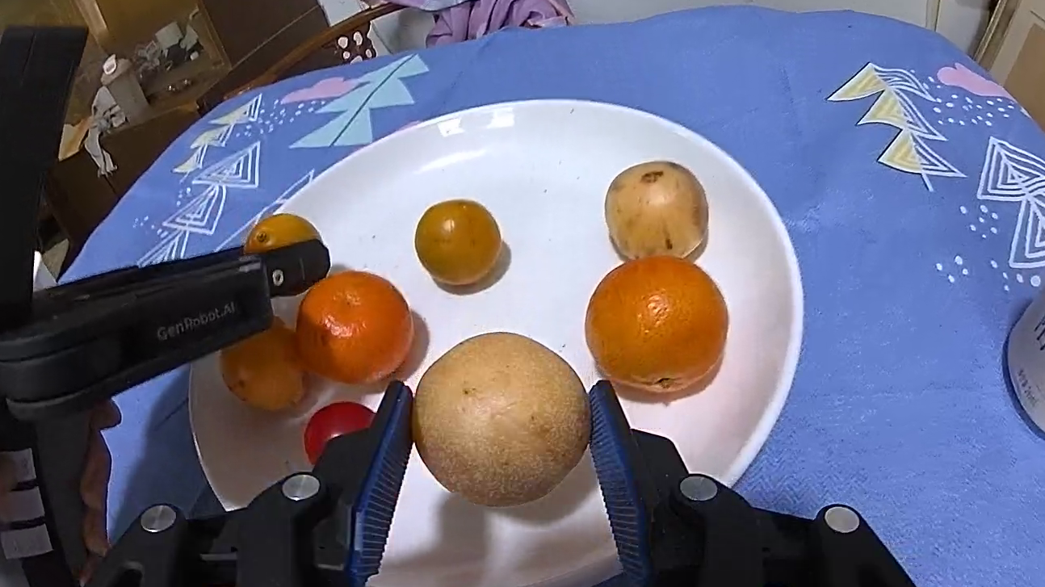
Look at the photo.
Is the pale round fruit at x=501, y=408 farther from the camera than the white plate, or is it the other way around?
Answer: The white plate.
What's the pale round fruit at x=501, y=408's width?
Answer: Approximately 4cm.
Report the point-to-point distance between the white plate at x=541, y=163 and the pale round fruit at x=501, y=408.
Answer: Approximately 19cm.
